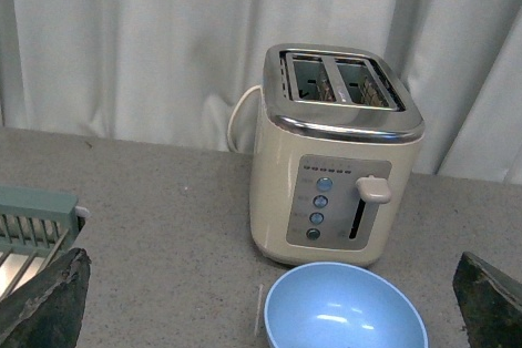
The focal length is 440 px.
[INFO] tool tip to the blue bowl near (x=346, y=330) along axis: 215 mm
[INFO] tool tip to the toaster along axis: 280 mm
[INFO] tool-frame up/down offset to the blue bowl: down 264 mm
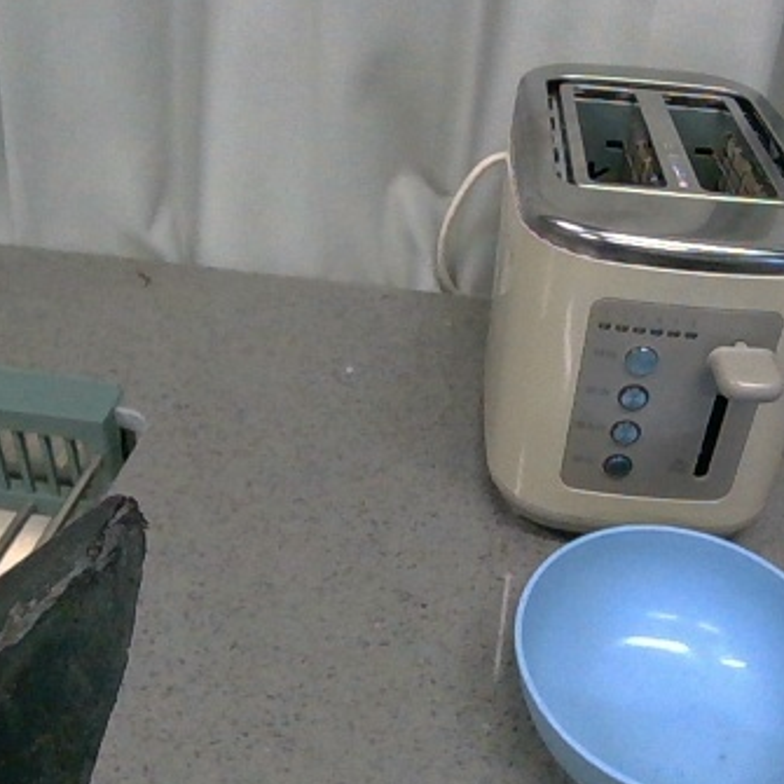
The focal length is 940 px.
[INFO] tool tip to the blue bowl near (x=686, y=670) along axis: 215 mm
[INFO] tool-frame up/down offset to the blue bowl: down 265 mm
